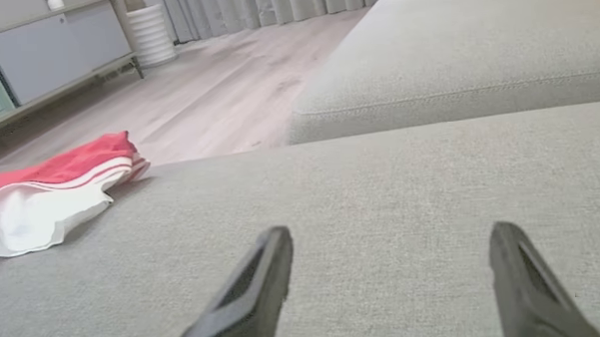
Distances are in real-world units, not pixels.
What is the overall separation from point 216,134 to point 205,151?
0.16 meters

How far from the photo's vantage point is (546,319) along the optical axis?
0.07 meters

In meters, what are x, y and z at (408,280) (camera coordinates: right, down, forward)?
(0.057, 0.059, 0.251)

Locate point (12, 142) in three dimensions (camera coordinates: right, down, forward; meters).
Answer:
(-1.384, -0.122, 2.654)

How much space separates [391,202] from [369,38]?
26.25 inches

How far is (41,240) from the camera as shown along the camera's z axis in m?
0.44

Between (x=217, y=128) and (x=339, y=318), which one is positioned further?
(x=217, y=128)

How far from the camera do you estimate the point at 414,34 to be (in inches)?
32.54

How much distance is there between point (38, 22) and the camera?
2662 millimetres

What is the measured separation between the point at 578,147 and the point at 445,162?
0.10m

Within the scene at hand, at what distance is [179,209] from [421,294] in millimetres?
241

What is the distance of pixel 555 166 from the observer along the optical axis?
1.021ft

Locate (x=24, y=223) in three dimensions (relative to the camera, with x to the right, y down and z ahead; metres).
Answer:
(-0.232, 0.049, 0.459)

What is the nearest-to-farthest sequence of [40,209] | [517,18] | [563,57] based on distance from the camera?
1. [40,209]
2. [563,57]
3. [517,18]

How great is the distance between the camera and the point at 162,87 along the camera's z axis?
2944 mm

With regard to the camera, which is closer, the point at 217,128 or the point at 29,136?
the point at 217,128

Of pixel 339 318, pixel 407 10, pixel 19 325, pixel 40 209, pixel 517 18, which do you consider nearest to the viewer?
pixel 339 318

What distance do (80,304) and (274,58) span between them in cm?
265.6

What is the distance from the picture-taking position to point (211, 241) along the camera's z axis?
349mm

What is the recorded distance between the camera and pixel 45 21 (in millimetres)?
2710

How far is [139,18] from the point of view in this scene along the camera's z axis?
3.52m

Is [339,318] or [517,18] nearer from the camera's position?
[339,318]

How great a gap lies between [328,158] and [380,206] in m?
0.12
